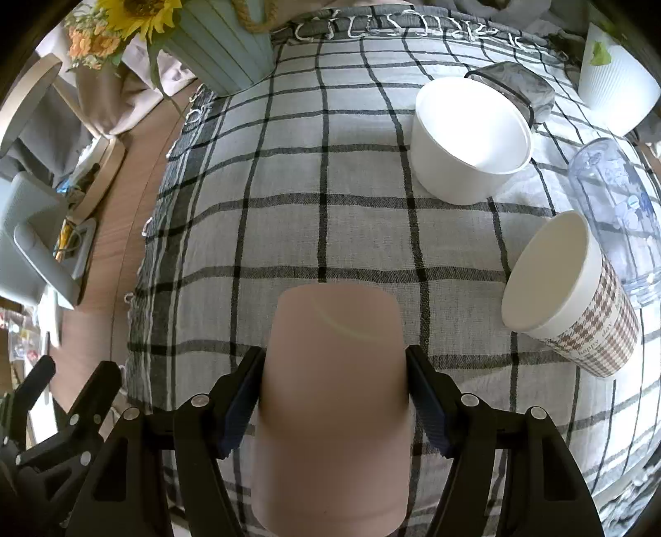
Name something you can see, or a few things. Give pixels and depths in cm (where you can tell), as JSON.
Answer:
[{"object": "houndstooth paper cup", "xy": [570, 293]}, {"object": "white paper bowl", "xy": [471, 141]}, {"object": "clear plastic cup", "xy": [616, 215]}, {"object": "pink cup", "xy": [335, 397], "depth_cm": 7.8}, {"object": "white ribbed planter", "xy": [616, 87]}, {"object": "checked cloth", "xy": [331, 215], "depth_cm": 16.4}]

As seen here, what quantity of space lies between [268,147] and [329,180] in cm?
7.4

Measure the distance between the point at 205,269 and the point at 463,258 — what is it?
0.583 feet

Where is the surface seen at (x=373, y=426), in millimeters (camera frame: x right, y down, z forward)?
(13, 46, 73)

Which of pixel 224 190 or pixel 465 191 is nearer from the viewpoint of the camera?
pixel 465 191

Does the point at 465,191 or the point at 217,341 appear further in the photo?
the point at 217,341

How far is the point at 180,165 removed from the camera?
21.4 centimetres

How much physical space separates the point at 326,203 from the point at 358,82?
162 millimetres

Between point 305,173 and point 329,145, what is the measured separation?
0.033 m

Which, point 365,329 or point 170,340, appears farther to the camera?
point 170,340

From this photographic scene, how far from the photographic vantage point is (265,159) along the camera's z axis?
18.9 cm

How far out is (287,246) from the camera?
0.164m

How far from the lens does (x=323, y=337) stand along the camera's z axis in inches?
3.37

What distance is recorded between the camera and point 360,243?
155 mm

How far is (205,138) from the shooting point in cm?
22.1

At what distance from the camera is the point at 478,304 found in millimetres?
133

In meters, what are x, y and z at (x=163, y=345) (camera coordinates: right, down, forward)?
(-0.135, 0.049, 0.165)

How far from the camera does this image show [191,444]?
0.167 ft
